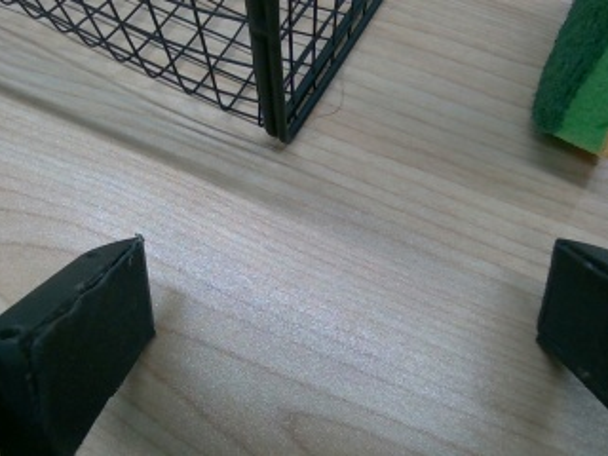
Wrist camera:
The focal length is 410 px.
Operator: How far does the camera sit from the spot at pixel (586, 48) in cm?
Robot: 9.2 cm
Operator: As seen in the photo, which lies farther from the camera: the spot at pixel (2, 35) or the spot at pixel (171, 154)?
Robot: the spot at pixel (2, 35)
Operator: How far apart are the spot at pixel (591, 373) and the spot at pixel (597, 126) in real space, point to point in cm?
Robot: 6.1 cm
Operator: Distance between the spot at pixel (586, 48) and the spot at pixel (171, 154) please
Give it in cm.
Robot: 10.7 cm
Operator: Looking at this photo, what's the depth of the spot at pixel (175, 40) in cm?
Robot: 13.7 cm
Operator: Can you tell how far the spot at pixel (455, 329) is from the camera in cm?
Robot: 9.6 cm
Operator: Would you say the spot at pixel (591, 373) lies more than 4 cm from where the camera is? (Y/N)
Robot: Y
